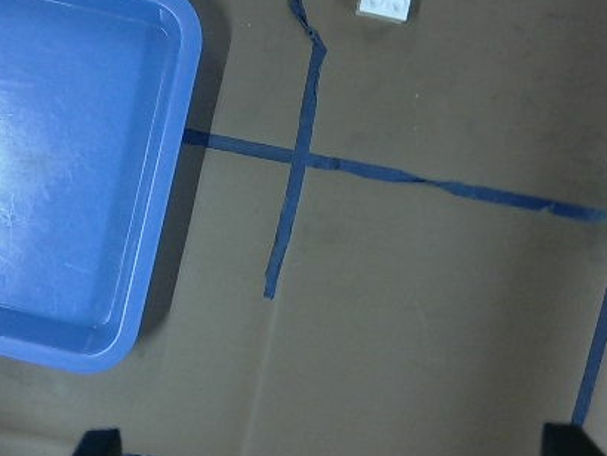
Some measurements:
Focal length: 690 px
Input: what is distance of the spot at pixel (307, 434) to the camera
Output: 0.511 m
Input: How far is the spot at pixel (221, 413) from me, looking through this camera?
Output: 0.506 m
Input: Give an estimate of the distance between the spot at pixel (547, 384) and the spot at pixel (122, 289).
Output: 0.312 m
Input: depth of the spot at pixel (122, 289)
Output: 0.479 m
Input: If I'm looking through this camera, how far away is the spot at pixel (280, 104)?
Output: 0.472 m
